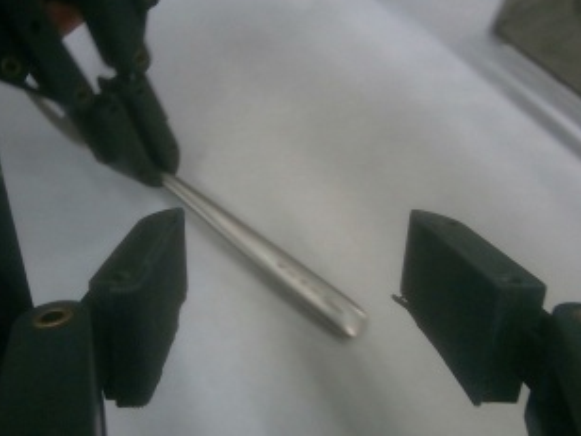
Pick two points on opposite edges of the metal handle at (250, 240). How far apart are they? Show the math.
True size ≈ 10.3 cm
Edge pixels: (163, 171), (363, 330)
Size in pixels = sqrt((363 - 163)^2 + (330 - 171)^2) = 256 px
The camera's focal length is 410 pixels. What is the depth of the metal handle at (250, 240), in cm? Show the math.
Distance from the camera = focal length * true size / size in pixels = 410 * 10.3 / 256 = 16.5 cm
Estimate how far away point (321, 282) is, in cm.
15.7
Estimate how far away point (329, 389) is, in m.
0.139
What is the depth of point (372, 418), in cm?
13.4
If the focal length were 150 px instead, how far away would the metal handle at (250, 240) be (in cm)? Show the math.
Distance from the camera = focal length * true size / size in pixels = 150 * 10.3 / 256 = 6.0 cm
